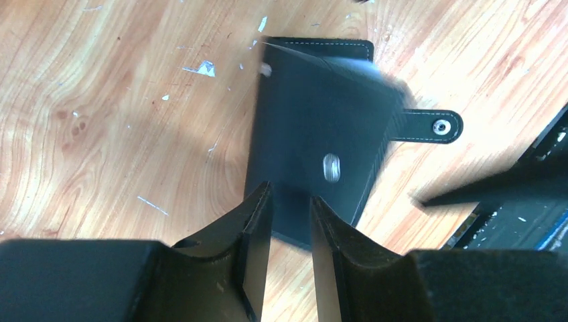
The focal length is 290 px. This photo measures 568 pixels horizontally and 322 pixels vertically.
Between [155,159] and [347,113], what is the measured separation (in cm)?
11.9

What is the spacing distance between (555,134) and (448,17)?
13.2cm

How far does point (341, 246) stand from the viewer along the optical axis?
0.272 ft

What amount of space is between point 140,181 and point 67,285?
0.16 meters

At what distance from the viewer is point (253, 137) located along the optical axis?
6.41 inches

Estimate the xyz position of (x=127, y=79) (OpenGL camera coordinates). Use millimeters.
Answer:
(-91, 48, -161)

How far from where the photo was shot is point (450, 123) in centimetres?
18.0

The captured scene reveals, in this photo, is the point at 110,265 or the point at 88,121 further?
the point at 88,121

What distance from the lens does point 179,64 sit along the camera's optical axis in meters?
0.16

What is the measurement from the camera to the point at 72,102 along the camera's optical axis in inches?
6.33

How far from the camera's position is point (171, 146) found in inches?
6.98

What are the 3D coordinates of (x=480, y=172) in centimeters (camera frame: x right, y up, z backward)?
(14.7, -0.7, -21.9)

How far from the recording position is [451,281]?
3.2cm

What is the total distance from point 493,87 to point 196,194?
21.5cm

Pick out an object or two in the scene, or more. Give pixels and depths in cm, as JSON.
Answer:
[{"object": "holder", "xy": [321, 100], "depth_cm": 14.6}]

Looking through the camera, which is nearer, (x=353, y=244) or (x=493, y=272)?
(x=493, y=272)

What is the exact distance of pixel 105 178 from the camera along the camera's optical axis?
0.18 metres

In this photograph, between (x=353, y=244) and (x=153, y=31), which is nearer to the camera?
(x=353, y=244)
